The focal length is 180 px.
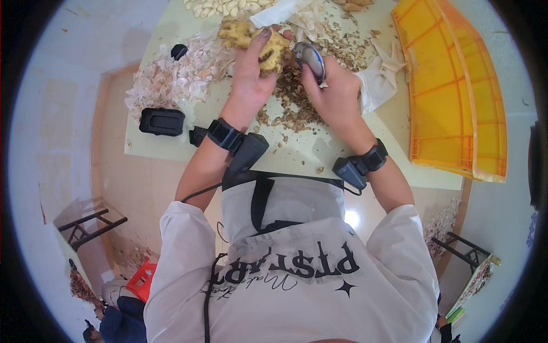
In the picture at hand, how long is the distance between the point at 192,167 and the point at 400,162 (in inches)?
16.33

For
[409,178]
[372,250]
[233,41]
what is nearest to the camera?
[233,41]

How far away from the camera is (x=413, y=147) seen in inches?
11.87

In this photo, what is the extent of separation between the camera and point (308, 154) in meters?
0.32

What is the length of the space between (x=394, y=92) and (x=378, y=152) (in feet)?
0.53

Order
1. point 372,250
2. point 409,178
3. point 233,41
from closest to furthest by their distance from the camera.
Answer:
point 233,41, point 372,250, point 409,178

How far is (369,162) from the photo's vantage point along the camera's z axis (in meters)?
0.26

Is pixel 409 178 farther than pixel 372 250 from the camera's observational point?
Yes

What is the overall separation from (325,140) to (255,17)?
279 millimetres

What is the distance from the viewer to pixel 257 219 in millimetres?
405

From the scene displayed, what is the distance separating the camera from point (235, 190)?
48.2cm

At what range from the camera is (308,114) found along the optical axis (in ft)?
1.01

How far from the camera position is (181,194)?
27.8 cm

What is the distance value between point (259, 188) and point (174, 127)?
0.852ft

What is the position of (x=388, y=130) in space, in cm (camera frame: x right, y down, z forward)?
(23.7, -7.3, 30.9)

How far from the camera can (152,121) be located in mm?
298

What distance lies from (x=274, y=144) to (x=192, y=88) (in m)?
0.20

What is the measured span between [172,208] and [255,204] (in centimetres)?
21.5

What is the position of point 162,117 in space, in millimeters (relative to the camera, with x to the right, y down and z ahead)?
(-230, -97, 296)

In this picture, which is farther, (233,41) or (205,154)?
(205,154)

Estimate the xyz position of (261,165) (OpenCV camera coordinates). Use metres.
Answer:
(-0.026, 0.001, 0.320)

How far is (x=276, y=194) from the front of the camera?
1.496ft
